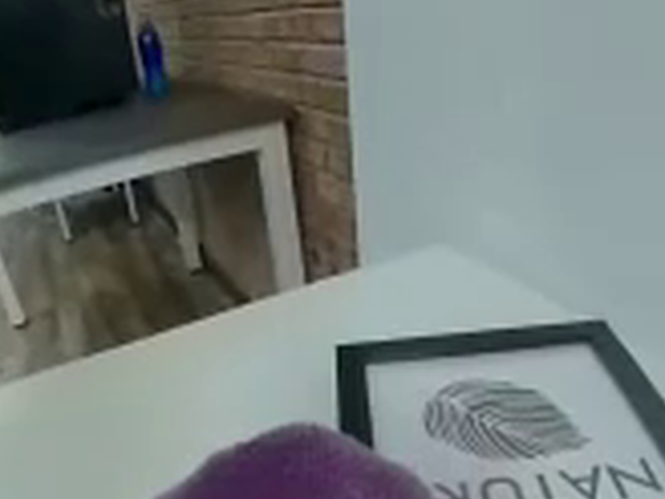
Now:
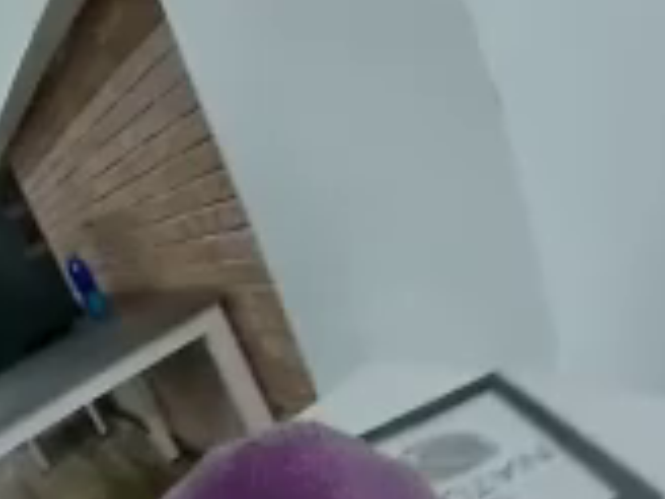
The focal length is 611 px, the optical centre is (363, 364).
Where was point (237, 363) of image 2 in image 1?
[284, 192]
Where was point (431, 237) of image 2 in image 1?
[588, 109]
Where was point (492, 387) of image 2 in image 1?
[590, 340]
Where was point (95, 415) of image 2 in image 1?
[129, 199]
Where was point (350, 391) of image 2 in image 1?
[401, 274]
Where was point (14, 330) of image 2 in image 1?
[63, 88]
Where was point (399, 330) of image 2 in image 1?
[488, 218]
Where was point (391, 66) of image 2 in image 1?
out of view
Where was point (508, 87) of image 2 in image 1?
out of view
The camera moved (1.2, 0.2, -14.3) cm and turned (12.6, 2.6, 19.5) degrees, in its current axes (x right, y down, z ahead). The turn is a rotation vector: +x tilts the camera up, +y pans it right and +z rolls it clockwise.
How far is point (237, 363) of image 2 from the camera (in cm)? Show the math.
Match in image 1: (284, 192)
Lens distortion: small
With the camera's turn undone = (284, 192) rotated by (-12.6, -2.6, -19.5) degrees = (229, 367)
Disparity in x = 229 - 237 = -8 px, too small to triangulate
Depth by eye ≈ 146.8 cm
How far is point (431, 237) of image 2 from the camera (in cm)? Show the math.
Match in image 1: (588, 109)
Lens distortion: too large to triangulate
Depth by eye ≈ 48.9 cm
